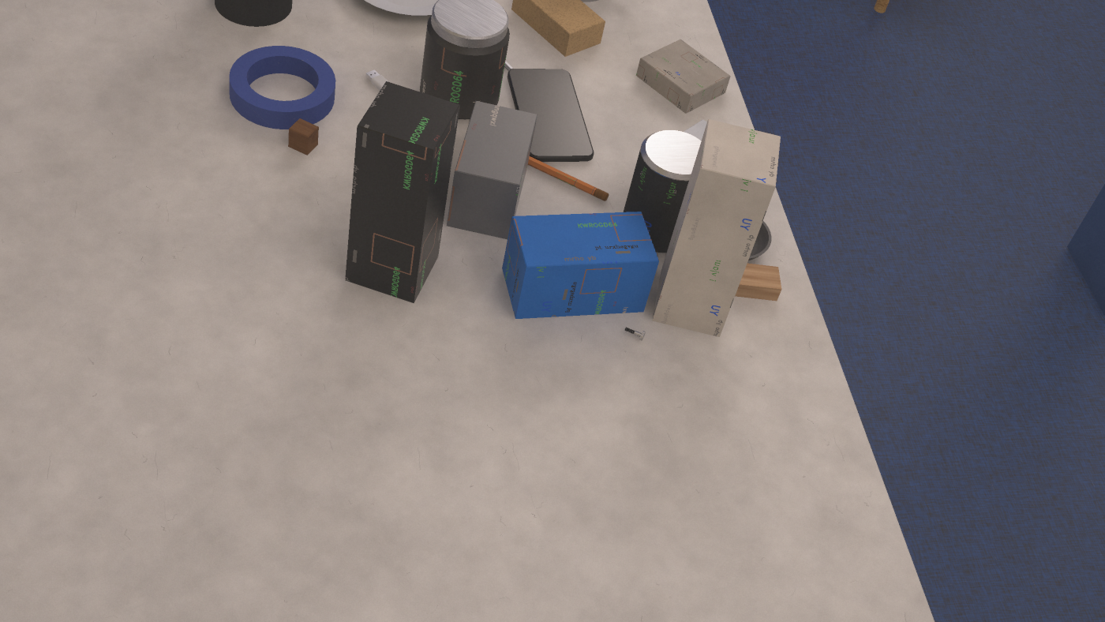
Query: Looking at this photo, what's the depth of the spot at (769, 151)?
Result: 4.2 ft
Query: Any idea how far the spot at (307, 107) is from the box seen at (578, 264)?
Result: 1.2 ft
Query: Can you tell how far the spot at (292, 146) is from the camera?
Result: 4.9 ft
